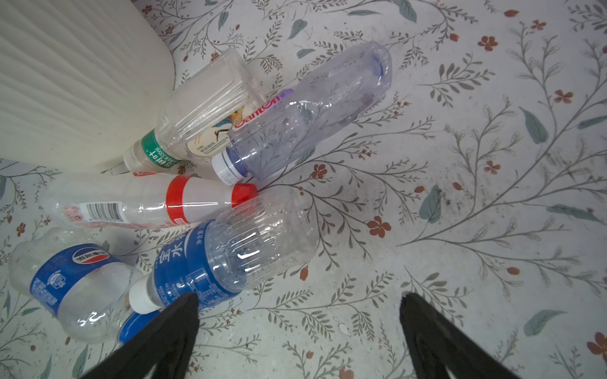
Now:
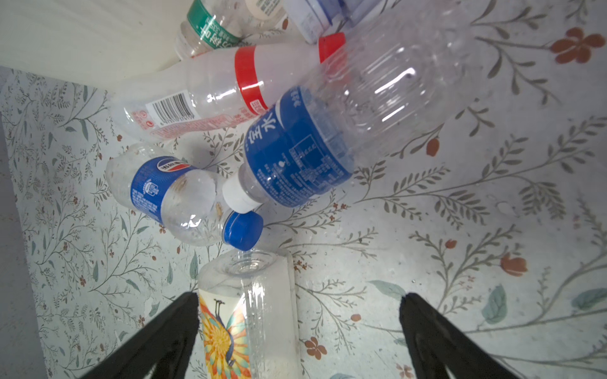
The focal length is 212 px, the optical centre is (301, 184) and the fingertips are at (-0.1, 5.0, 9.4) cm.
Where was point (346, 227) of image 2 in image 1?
[237, 331]
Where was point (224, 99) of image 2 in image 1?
[152, 211]
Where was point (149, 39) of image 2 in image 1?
[104, 141]
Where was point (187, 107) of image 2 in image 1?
[118, 213]
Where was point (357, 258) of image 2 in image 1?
[242, 363]
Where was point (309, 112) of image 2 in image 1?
[206, 251]
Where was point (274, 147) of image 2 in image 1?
[176, 270]
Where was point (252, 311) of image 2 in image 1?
out of view
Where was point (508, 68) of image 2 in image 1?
[347, 230]
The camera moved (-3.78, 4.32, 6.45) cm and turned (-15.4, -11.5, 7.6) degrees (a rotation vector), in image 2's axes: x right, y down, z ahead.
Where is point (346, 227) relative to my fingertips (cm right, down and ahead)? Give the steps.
In image 1: (237, 331)
Lens distortion: small
Corrected for the turn = (237, 331) rotated by (15.4, 11.5, -7.6) degrees = (300, 259)
Shift in x = 300 - 346 = -46 px
Pixels from centre = 300 - 301 = -1 px
Depth = (focal length * move right - pixels from centre * move ahead) / shift = (212 * (-3.78) - (-1) * 6.45) / (-46) = (-801.36 - (-6.45)) / (-46) = -794.91 / (-46) = 17.3 cm
Right of the camera ~ 3.6 cm
Down from the camera ~ 3.3 cm
From the fingertips = (right, down, depth) - fingertips = (3.6, 3.3, 17.3) - (-0.1, 5.0, 9.4) = (3.7, -1.7, 7.9) cm
Between the fingers? no
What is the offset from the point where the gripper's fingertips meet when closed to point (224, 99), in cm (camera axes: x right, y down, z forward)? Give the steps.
In image 1: (152, 211)
Lens distortion: small, but non-square pixels can throw off triangulation
Estimated depth ~ 15.4 cm
Right of the camera ~ -5.7 cm
Down from the camera ~ -5.8 cm
From the fingertips = (right, down, depth) - fingertips = (-5.7, -5.8, 15.4) - (-0.1, 5.0, 9.4) = (-5.6, -10.8, 6.0) cm
Between the fingers? no
